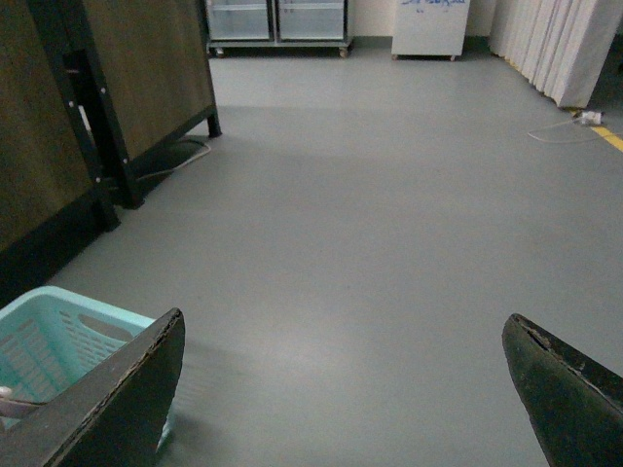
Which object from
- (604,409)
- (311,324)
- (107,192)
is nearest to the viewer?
(604,409)

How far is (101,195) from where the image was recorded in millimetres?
1039

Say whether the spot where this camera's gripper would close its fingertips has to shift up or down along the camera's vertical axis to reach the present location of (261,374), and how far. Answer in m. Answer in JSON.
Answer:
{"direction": "down", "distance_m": 0.218}

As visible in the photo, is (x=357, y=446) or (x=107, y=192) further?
(x=107, y=192)

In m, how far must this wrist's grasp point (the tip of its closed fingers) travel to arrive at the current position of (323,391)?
0.604

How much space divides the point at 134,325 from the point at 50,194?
57.4cm

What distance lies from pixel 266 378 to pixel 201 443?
14.3 centimetres

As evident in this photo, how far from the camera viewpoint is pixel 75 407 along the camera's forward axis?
66 mm

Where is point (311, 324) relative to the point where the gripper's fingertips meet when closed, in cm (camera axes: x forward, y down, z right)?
(68.0, 15.1, -0.9)

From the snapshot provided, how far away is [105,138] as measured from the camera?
104.2cm

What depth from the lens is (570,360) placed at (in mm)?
78

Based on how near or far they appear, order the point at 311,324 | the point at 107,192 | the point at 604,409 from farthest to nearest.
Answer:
the point at 107,192, the point at 311,324, the point at 604,409

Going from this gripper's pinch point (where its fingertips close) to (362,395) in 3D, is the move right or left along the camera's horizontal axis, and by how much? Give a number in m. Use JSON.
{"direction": "right", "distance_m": 0.077}

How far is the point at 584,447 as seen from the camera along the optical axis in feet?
0.242

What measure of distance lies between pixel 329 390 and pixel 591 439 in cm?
62.4

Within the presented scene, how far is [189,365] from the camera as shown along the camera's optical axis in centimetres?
70.2

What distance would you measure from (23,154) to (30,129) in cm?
5.6

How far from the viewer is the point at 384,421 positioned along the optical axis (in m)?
0.606

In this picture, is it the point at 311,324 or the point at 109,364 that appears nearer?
the point at 109,364

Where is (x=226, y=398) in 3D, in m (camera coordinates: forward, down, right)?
(0.646, 0.268, -0.142)

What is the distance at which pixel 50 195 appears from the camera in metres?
0.880

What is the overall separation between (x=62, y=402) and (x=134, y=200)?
1206 mm

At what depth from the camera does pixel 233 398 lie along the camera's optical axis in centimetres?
64.6

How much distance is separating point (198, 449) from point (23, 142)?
0.717 meters

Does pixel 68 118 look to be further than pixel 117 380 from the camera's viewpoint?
Yes

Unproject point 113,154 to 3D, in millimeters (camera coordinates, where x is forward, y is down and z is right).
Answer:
(1066, -233, -548)

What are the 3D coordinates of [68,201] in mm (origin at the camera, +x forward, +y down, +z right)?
(933, -88, -589)
